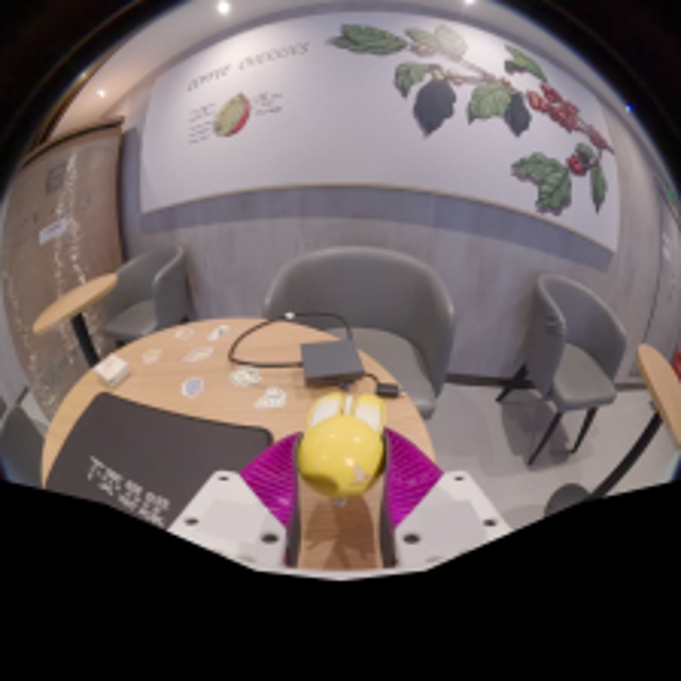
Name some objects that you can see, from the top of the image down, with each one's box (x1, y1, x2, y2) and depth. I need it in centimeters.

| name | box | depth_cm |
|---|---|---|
| gray chair | [264, 246, 456, 420] | 106.9 |
| gray chair | [103, 246, 188, 344] | 149.5 |
| round wooden table | [43, 319, 435, 572] | 16.9 |
| black external drive | [301, 340, 365, 386] | 32.7 |
| paper sticker | [182, 347, 213, 362] | 38.1 |
| paper sticker | [143, 350, 161, 365] | 36.6 |
| paper sticker | [231, 368, 261, 389] | 33.9 |
| paper sticker | [182, 377, 204, 398] | 31.6 |
| paper sticker | [255, 386, 286, 410] | 30.8 |

